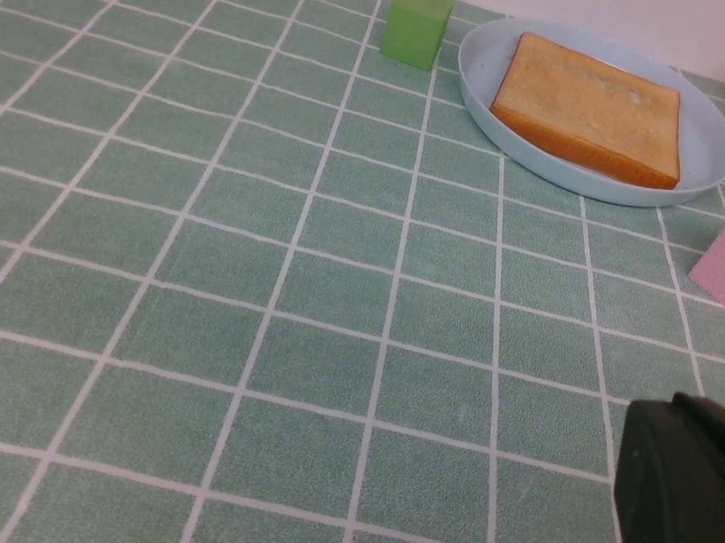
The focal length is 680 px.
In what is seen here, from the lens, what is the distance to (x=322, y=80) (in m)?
0.404

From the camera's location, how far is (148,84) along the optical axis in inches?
14.26

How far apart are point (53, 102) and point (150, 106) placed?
4.3 centimetres

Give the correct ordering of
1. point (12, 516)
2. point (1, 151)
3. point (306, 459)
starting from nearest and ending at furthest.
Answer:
point (12, 516)
point (306, 459)
point (1, 151)

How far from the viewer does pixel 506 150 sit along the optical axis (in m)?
0.385

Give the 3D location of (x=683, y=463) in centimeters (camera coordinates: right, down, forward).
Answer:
(4.5, 2.7, 9.2)

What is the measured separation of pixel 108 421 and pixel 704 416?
18.7cm

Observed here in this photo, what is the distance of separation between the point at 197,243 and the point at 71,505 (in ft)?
0.386

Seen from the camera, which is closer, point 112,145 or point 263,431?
point 263,431

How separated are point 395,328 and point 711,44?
1.322 ft

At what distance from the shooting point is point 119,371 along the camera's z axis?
242 millimetres

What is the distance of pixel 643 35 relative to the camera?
1.721ft

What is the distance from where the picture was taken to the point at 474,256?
32.4 cm

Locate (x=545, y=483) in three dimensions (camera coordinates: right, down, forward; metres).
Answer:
(0.067, 0.078, 0.245)

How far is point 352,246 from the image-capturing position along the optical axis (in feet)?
1.020

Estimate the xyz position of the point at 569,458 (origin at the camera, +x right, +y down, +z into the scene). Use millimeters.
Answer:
(79, 71, 255)

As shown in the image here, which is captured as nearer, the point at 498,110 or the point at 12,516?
the point at 12,516

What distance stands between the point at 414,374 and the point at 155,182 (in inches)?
5.73

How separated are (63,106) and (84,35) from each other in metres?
0.068

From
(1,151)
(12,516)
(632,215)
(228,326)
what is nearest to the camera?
(12,516)

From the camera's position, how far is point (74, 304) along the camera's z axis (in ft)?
0.845

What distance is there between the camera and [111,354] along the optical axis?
246mm

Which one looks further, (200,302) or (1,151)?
(1,151)
